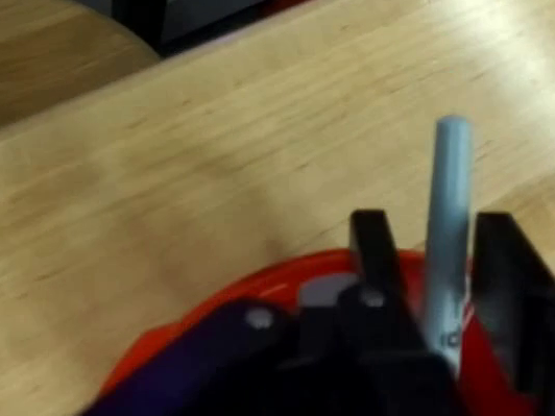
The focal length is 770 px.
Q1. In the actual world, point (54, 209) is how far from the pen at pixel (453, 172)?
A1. ~14.0 cm

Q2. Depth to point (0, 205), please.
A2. ~25.3 cm

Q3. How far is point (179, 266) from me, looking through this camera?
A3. ~26.0 cm

